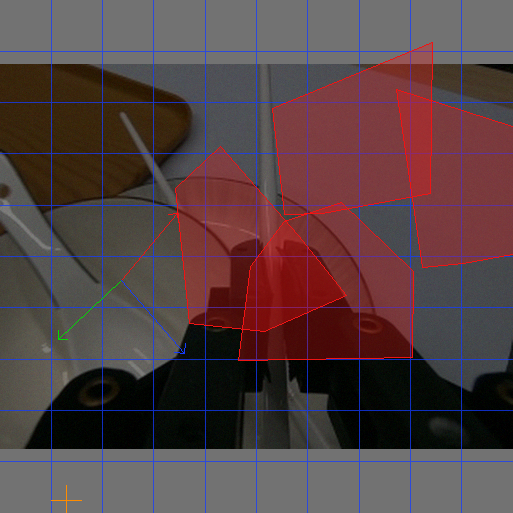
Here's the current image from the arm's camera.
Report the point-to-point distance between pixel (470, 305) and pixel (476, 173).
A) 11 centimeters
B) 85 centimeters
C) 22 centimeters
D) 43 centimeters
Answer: A
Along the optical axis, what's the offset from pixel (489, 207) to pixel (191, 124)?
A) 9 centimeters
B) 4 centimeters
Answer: B
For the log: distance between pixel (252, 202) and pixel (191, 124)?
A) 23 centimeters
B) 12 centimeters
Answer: B
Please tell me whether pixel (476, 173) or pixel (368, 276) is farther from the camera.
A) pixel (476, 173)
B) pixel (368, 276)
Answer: A
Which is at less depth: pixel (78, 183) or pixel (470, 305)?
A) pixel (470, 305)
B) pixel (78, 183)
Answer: A
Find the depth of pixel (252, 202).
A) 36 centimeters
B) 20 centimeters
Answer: B
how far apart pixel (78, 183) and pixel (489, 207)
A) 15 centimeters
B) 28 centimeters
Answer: B
